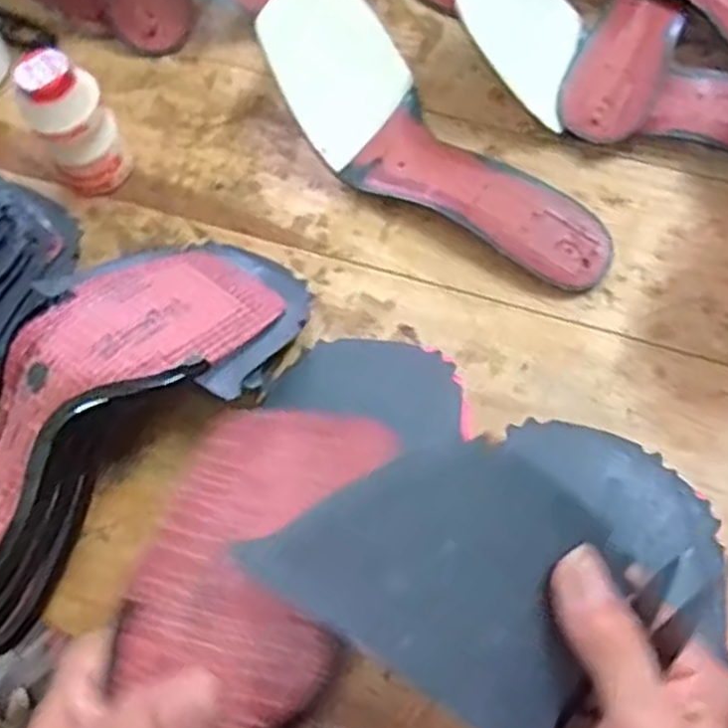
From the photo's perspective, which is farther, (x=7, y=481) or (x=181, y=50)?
(x=181, y=50)

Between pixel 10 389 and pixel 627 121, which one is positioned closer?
pixel 10 389

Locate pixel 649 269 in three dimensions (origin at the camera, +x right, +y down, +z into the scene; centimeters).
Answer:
(16.6, -5.5, 45.3)

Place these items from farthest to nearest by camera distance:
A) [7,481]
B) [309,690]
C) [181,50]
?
[181,50] > [7,481] > [309,690]

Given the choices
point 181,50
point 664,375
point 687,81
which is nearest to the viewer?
point 664,375

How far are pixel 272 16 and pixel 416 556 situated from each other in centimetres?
32.6

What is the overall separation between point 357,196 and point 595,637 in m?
0.302

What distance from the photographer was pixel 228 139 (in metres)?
0.503

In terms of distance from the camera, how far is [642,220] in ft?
1.523

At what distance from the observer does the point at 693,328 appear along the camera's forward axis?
0.435m

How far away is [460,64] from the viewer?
51.8cm

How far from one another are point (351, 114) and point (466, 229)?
0.330ft

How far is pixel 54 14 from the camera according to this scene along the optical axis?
0.537 meters

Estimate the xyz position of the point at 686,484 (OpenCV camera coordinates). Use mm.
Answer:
(159, 60, 385)

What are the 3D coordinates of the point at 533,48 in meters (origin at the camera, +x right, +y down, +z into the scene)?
(0.104, -0.194, 0.481)

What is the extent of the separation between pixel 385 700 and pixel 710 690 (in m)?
0.159

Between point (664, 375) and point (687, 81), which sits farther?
point (687, 81)

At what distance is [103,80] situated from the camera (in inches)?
20.44

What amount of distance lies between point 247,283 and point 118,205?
0.392ft

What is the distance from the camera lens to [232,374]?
1.254 ft

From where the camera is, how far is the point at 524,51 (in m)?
0.476

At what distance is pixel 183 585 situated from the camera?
27.7 cm

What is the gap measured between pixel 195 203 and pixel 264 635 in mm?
304
